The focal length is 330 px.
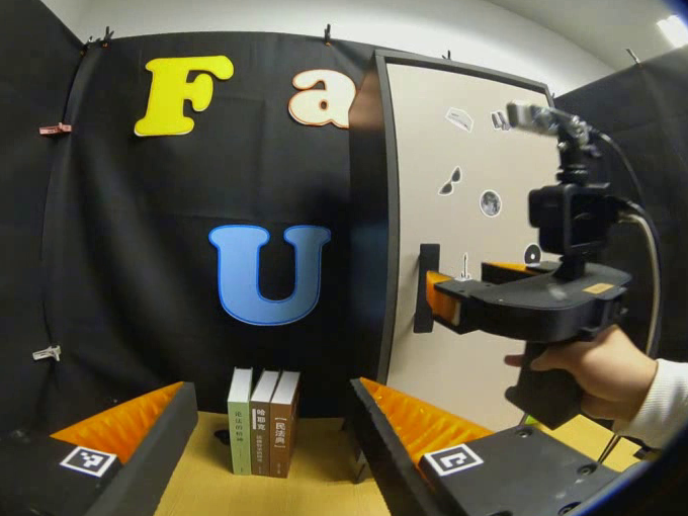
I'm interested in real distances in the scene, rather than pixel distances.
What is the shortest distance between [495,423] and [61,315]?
3.655 ft

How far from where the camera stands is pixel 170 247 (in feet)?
2.504

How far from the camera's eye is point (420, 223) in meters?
0.482

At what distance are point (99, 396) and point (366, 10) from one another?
1772 millimetres

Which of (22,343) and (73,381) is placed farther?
(73,381)

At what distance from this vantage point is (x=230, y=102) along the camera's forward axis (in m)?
0.788

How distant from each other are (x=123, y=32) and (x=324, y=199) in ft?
3.237

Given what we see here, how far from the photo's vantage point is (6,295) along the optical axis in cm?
43.3

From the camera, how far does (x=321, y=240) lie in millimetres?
905

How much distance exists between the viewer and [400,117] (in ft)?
1.538

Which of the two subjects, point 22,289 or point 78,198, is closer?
point 22,289

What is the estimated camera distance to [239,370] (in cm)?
66.6

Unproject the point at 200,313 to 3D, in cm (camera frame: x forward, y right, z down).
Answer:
(80.8, -38.2, 17.9)

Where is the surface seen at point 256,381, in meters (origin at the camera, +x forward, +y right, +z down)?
(0.666, -0.183, 0.323)

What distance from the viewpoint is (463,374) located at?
0.525 meters

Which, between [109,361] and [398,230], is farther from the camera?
[109,361]

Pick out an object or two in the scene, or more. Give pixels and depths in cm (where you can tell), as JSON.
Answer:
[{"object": "handle", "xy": [429, 259], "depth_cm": 46.9}, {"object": "white sleeve", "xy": [673, 395]}]

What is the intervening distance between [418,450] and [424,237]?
41.8 cm
